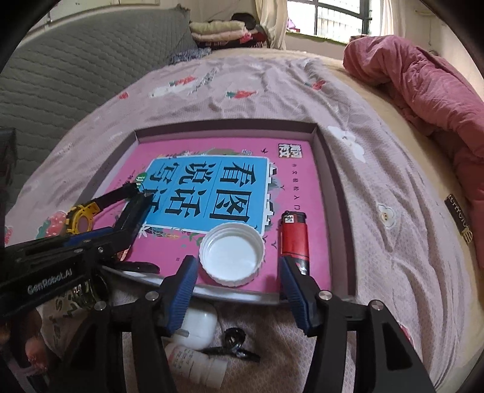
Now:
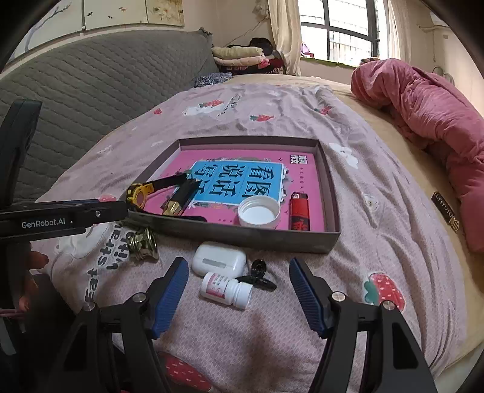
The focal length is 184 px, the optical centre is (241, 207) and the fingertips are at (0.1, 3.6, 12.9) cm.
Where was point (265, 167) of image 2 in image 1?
[244, 164]
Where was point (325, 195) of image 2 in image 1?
[329, 213]
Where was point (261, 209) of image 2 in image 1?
[237, 245]
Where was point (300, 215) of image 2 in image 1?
[295, 255]
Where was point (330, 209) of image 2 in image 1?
[339, 239]
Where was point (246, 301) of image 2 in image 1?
[220, 381]
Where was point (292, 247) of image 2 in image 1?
[283, 307]
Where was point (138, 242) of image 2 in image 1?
[82, 295]
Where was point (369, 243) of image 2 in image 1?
[385, 284]
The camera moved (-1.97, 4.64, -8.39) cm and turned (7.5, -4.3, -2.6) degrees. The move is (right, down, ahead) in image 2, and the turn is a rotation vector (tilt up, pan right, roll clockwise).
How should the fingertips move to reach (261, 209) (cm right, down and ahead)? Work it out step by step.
Match in image 1: (237, 245)
Lens distortion: small
Without the rotation = (237, 245) rotated by (-7.5, 4.3, 2.6) degrees = (249, 271)
Disparity in y = 271 − 209 = 62 px
Pixels from centre = 271 − 207 = 64 px
Depth = (focal length × move down − pixels from centre × move ahead) ÷ disparity = (184 × 4.64 − 64 × (-8.39)) ÷ 62 = (853.76 − (-536.96)) ÷ 62 = 1390.72 ÷ 62 = 22.4 cm
Right of the camera = (x − centre x) × depth ÷ focal length = (261 − 241) × 22.4 ÷ 184 = 2.4 cm
Down from the camera = (y − centre y) × depth ÷ focal length = (209 − 207) × 22.4 ÷ 184 = 0.2 cm
Offset = (right, down, depth) − fingertips = (2.4, 0.2, 22.4) − (0.1, 3.6, 12.9) = (2.3, -3.4, 9.5) cm
Between the fingers? no
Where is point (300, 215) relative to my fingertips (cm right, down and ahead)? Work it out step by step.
Match in image 1: (295, 255)
Lens distortion: small
Without the rotation = (295, 255) rotated by (-7.5, 4.3, 2.6) degrees = (310, 286)
Disparity in y = 286 − 215 = 71 px
Pixels from centre = 286 − 207 = 79 px
Depth = (focal length × move down − pixels from centre × move ahead) ÷ disparity = (184 × 4.64 − 79 × (-8.39)) ÷ 71 = (853.76 − (-662.81)) ÷ 71 = 1516.57 ÷ 71 = 21.4 cm
Right of the camera ≈ 7.1 cm
Down from the camera ≈ 1.0 cm
Offset = (right, down, depth) − fingertips = (7.1, 1.0, 21.4) − (0.1, 3.6, 12.9) = (7.0, -2.6, 8.5) cm
Between the fingers? no
